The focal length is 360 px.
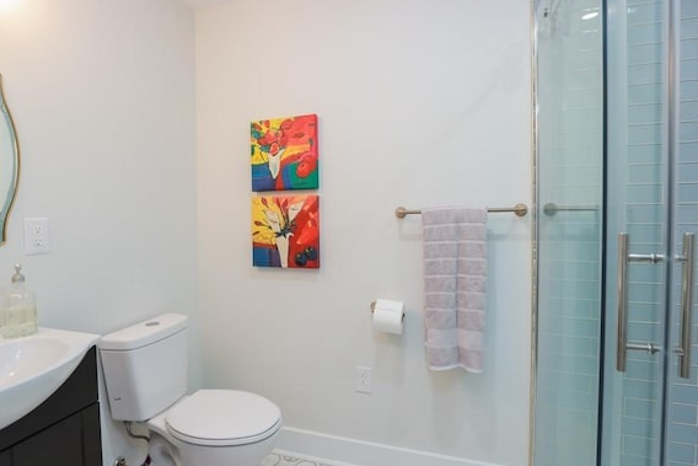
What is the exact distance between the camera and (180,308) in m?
1.85

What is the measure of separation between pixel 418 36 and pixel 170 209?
1.45m

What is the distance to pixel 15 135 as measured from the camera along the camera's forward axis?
1.13 meters

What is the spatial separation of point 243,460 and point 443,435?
0.89 m

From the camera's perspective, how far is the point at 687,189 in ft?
4.32

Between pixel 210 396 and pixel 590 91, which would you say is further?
pixel 210 396

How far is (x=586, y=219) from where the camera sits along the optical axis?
39.2 inches

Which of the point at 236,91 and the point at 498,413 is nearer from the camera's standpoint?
the point at 498,413

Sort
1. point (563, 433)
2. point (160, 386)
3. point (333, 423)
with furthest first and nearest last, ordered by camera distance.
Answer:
point (333, 423) > point (160, 386) > point (563, 433)

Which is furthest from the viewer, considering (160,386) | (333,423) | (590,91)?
(333,423)

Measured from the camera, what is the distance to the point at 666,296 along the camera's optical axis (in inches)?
30.1

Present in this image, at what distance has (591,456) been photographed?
3.02 ft

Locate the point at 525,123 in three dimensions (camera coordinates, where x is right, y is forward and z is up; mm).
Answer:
(728, 1500, 454)

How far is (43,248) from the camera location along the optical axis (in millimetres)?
1210

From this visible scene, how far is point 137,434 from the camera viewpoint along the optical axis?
1.52 meters

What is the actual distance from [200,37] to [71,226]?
124 centimetres

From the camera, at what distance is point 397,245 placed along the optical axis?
1663mm

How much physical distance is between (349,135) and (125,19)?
1.12 metres

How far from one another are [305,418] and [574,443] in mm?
1214

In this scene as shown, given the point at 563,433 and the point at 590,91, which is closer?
the point at 590,91

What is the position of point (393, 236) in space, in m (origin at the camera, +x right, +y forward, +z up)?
(0.21, 1.67, -0.02)

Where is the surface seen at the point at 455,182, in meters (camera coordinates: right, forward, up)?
(0.46, 1.58, 0.22)

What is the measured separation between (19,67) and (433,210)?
1589 mm
